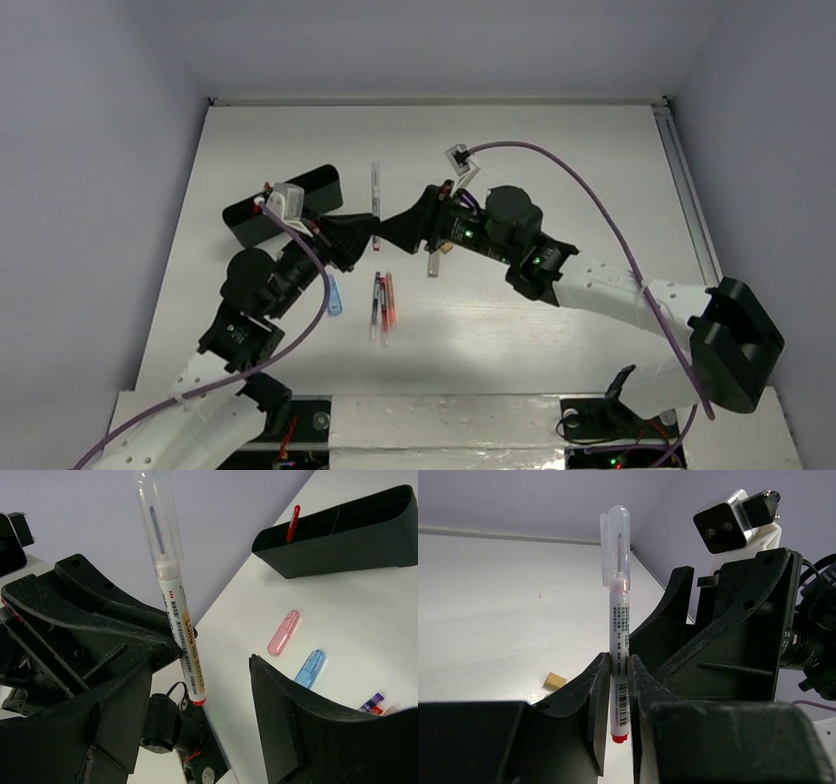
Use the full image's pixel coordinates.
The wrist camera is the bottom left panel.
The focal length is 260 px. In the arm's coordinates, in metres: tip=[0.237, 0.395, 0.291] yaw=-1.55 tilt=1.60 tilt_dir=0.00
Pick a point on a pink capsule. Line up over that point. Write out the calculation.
Pink capsule: pixel (283, 632)
Going straight down, the gripper lands at: (201, 662)
Offset right in the picture ≈ -0.059 m, after correcting for the viewing angle (in raw pixels, the point is right of the landing spot)
Offset up in the picture ≈ 0.207 m
Picture right, in the arm's axes = (cos(yaw), sin(yaw)) = (cos(-1.55), sin(-1.55)) = (0.021, -1.000)
Picture up, in the arm's axes = (-sin(yaw), cos(yaw)) = (1.000, 0.021)
Move = offset right × picture right + offset up × picture up = -0.059 × (0.021, -1.000) + 0.207 × (1.000, 0.021) = (0.206, 0.063) m
New position = tip + move = (0.237, 0.395) + (0.206, 0.063) = (0.443, 0.458) m
Distance to move = √(0.206² + 0.063²) = 0.215 m
Lined up before moving (within 0.02 m)? 0.215 ≥ 0.02, so no
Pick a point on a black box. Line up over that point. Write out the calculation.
Black box: pixel (340, 542)
Going straight down, the gripper lands at: (201, 662)
Offset right in the picture ≈ 0.087 m
Offset up in the picture ≈ 0.224 m
Picture right, in the arm's axes = (cos(yaw), sin(yaw)) = (cos(-1.55), sin(-1.55)) = (0.021, -1.000)
Picture up, in the arm's axes = (-sin(yaw), cos(yaw)) = (1.000, 0.021)
Move = offset right × picture right + offset up × picture up = 0.087 × (0.021, -1.000) + 0.224 × (1.000, 0.021) = (0.226, -0.082) m
New position = tip + move = (0.237, 0.395) + (0.226, -0.082) = (0.463, 0.313) m
Distance to move = √(0.226² + (-0.082)²) = 0.240 m
Lined up before moving (within 0.02 m)? 0.240 ≥ 0.02, so no
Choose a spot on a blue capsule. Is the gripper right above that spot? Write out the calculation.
Blue capsule: pixel (310, 668)
Going straight down, the gripper lands at: (201, 662)
Offset right in the picture ≈ -0.034 m, after correcting for the viewing angle (in raw pixels, the point is right of the landing spot)
Offset up in the picture ≈ 0.124 m, after correcting for the viewing angle (in raw pixels, the point is below the landing spot)
Picture right, in the arm's axes = (cos(yaw), sin(yaw)) = (cos(-1.55), sin(-1.55)) = (0.021, -1.000)
Picture up, in the arm's axes = (-sin(yaw), cos(yaw)) = (1.000, 0.021)
Move = offset right × picture right + offset up × picture up = -0.034 × (0.021, -1.000) + 0.124 × (1.000, 0.021) = (0.123, 0.037) m
New position = tip + move = (0.237, 0.395) + (0.123, 0.037) = (0.360, 0.432) m
Distance to move = √(0.123² + 0.037²) = 0.128 m
Lined up (within 0.02 m)? 0.128 ≥ 0.02, so no
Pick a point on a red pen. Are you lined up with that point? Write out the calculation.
Red pen: pixel (293, 522)
Going straight down, the gripper lands at: (201, 662)
Offset right in the picture ≈ 0.051 m
Offset up in the picture ≈ 0.299 m
Picture right, in the arm's axes = (cos(yaw), sin(yaw)) = (cos(-1.55), sin(-1.55)) = (0.021, -1.000)
Picture up, in the arm's axes = (-sin(yaw), cos(yaw)) = (1.000, 0.021)
Move = offset right × picture right + offset up × picture up = 0.051 × (0.021, -1.000) + 0.299 × (1.000, 0.021) = (0.300, -0.045) m
New position = tip + move = (0.237, 0.395) + (0.300, -0.045) = (0.537, 0.350) m
Distance to move = √(0.300² + (-0.045)²) = 0.303 m
Lined up (within 0.02 m)? 0.303 ≥ 0.02, so no
